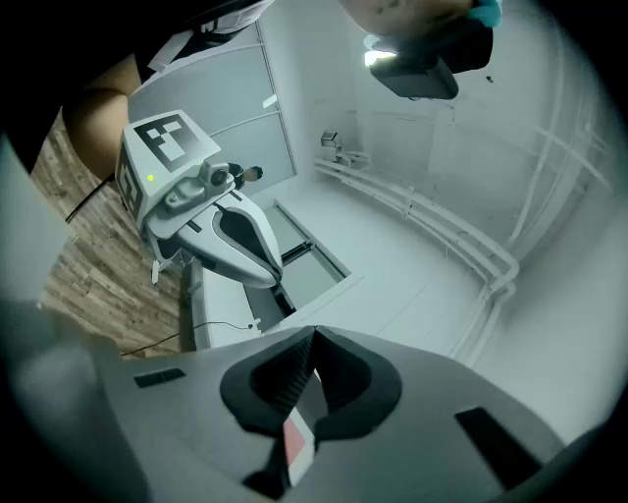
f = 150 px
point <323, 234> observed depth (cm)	184
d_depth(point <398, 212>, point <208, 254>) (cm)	172
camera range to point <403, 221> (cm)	172
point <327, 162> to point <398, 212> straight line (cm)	148
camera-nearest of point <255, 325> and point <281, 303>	point <255, 325>
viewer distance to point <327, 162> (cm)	233
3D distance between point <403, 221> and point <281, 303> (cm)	181
